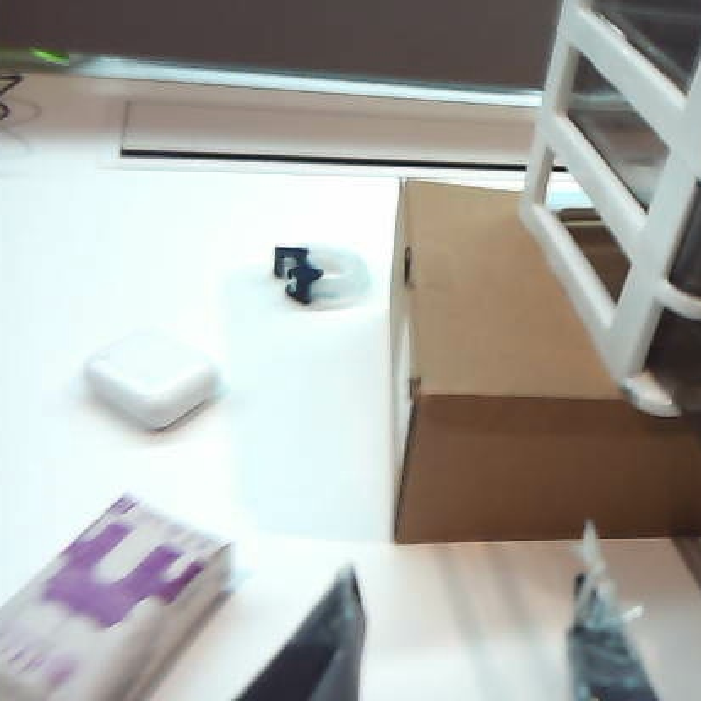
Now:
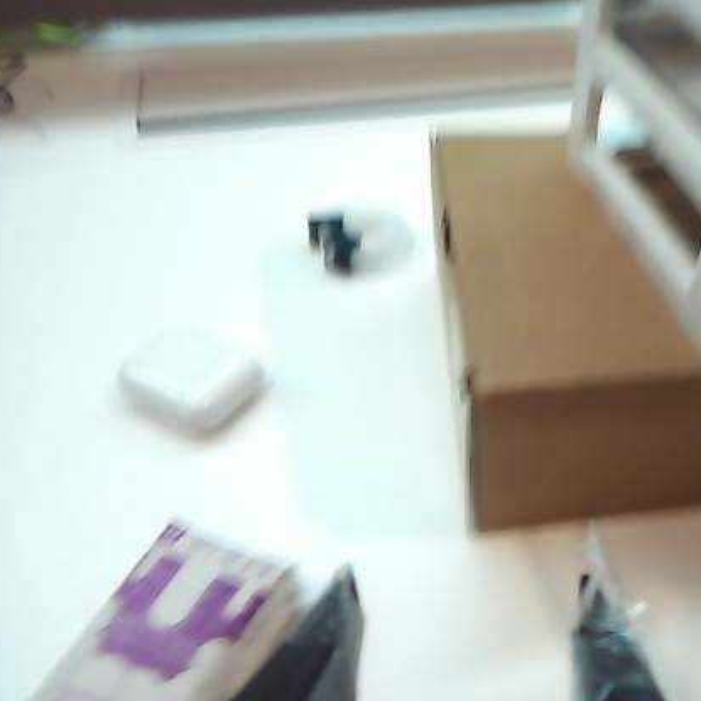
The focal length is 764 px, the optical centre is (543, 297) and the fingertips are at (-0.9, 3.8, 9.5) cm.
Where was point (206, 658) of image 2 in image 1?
[141, 613]
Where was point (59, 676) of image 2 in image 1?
[4, 616]
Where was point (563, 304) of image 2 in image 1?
[502, 331]
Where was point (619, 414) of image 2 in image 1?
[539, 431]
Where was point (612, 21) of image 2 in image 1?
[566, 103]
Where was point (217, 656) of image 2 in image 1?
[150, 612]
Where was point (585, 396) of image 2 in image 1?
[512, 409]
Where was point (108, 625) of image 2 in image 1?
[54, 577]
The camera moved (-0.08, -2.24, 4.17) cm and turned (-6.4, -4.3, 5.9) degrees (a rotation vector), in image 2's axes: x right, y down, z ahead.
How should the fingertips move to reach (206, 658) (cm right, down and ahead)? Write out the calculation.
Match in image 1: (141, 613)
Lens distortion: small
Without the rotation = (141, 613) rotated by (6.4, 4.3, -5.9) degrees = (253, 542)
Disparity in y = 542 - 658 = -116 px
Pixels from centre = 542 - 297 = 245 px
Depth = (focal length * move down - pixels from centre * move ahead) / disparity = (764 * (-2.24) - 245 * 4.17) / (-116) = (-1711.36 - 1021.65) / (-116) = -2733.01 / (-116) = 23.6 cm
Right of the camera: about -10.2 cm
Down from the camera: about 11.0 cm
Offset = (right, down, depth) - fingertips = (-10.2, 11.0, 23.6) - (-0.9, 3.8, 9.5) = (-9.3, 7.2, 14.1) cm
Between the fingers? no
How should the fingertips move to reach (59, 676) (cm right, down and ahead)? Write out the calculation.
Match in image 1: (4, 616)
Lens distortion: small
Without the rotation = (4, 616) rotated by (6.4, 4.3, -5.9) degrees = (133, 554)
Disparity in y = 554 - 676 = -122 px
Pixels from centre = 554 - 297 = 257 px
Depth = (focal length * move down - pixels from centre * move ahead) / disparity = (764 * (-2.24) - 257 * 4.17) / (-122) = (-1711.36 - 1071.69) / (-122) = -2783.05 / (-122) = 22.8 cm
Right of the camera = (x - centre x) * depth / focal length = (59 - 543) * 22.8 / 764 = -14.4 cm
Down from the camera = (y - centre y) * depth / focal length = (676 - 297) * 22.8 / 764 = 11.3 cm
Offset = (right, down, depth) - fingertips = (-14.4, 11.3, 22.8) - (-0.9, 3.8, 9.5) = (-13.5, 7.5, 13.3) cm
Between the fingers? no
